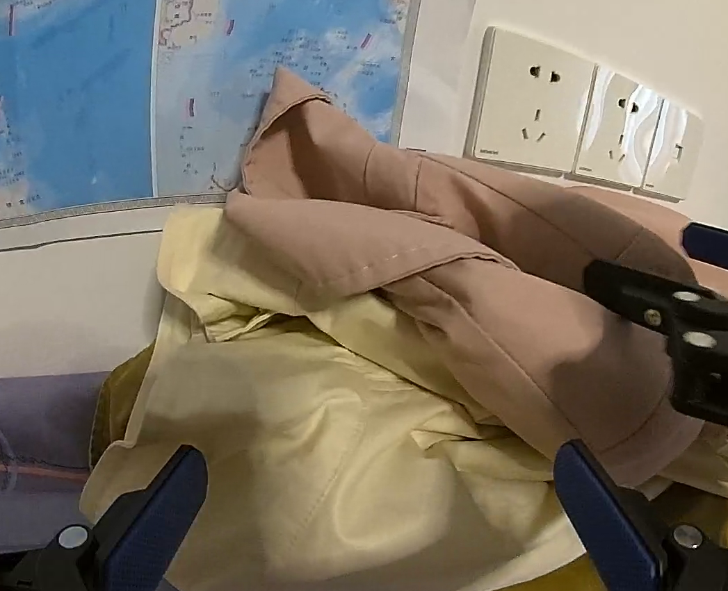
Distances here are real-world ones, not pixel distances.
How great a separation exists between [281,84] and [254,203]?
3.09 inches

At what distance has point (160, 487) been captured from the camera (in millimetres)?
81

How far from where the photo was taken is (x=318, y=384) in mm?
136

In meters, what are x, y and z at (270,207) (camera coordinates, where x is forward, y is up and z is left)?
(0.141, 0.030, 0.032)

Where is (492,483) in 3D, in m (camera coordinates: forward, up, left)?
(0.140, -0.068, -0.047)

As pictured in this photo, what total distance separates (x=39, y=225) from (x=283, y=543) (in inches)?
8.02

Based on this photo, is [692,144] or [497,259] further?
[692,144]

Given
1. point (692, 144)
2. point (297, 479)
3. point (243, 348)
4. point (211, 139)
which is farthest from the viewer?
point (692, 144)

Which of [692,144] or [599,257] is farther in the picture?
[692,144]

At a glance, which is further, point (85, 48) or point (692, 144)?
point (692, 144)

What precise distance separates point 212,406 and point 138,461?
0.034 m

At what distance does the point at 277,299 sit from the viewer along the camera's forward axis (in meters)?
0.157

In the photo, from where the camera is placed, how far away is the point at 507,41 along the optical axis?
21.2cm

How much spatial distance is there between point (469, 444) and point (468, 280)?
6.4 cm

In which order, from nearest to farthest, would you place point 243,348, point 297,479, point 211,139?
point 297,479 → point 243,348 → point 211,139

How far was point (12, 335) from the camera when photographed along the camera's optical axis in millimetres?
202

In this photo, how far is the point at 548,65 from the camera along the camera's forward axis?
0.225 meters

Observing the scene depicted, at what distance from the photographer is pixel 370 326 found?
5.96 inches

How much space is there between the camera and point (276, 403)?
127mm

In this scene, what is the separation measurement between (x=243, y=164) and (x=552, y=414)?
0.161 metres

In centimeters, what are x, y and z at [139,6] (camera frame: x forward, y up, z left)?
(15.1, 14.2, 10.9)

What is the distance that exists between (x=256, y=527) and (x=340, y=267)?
0.086 m

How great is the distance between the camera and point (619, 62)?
23.5 centimetres
